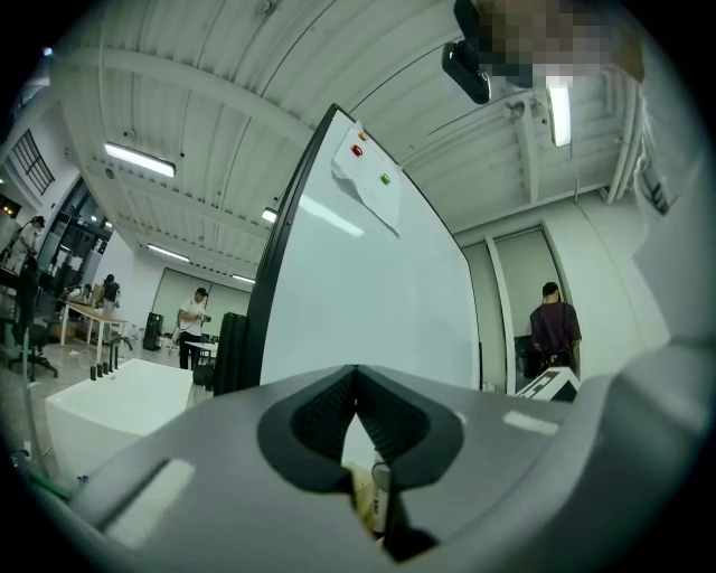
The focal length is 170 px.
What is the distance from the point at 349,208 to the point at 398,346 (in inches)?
9.53

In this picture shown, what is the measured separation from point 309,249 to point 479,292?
230.0 centimetres

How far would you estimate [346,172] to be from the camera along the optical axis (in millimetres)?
262

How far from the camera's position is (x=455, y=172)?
4.624 feet

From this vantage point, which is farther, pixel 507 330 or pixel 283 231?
pixel 507 330

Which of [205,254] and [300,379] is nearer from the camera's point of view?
[300,379]

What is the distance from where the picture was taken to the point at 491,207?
67.90 inches

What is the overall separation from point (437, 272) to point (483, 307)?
1.839 m

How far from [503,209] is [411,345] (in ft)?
8.339

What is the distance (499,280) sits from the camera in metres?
1.638

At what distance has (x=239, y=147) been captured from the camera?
3.877 feet

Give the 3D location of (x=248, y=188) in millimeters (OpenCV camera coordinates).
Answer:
(-1339, -1196, 1702)

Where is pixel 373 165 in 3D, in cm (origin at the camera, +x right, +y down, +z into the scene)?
(3.6, -27.8, 34.0)

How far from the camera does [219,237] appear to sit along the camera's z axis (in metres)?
2.518

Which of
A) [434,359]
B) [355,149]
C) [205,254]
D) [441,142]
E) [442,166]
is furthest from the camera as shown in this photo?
[205,254]

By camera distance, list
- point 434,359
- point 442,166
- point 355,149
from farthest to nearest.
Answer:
point 442,166 > point 434,359 > point 355,149

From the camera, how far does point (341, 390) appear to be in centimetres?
8.9

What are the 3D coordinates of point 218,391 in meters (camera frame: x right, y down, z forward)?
(-0.104, 0.079, 0.092)

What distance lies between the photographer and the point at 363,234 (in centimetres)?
26.3

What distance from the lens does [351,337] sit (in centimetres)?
20.8

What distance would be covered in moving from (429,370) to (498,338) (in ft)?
6.244

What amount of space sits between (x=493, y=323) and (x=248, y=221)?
366.3 cm

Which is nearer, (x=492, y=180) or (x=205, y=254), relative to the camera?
(x=492, y=180)
